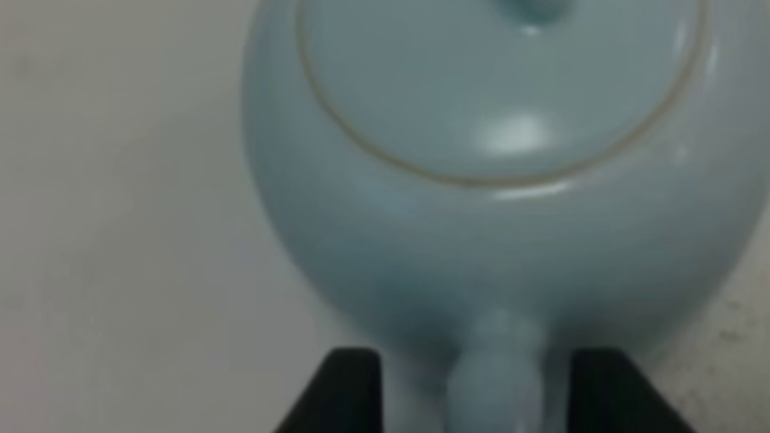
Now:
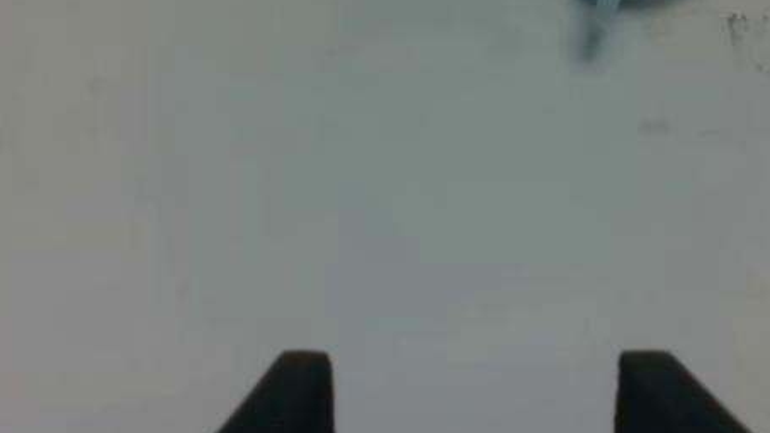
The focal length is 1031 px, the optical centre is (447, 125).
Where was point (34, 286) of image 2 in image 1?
out of view
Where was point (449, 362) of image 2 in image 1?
out of view
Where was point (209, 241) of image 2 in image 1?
out of view
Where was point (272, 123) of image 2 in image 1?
out of view
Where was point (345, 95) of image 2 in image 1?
out of view
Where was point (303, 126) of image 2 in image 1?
out of view
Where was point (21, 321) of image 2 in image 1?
out of view
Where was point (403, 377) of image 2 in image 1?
out of view
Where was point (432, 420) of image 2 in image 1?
out of view
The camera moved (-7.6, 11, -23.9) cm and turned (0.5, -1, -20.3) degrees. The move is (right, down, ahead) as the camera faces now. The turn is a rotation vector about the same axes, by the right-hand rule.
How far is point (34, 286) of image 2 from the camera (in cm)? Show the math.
Same point in image 1: out of view, so can't triangulate
Depth by eye ≈ 33.8 cm
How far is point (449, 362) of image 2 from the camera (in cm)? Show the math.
Same point in image 1: out of view, so can't triangulate
Depth by eye ≈ 32.7 cm
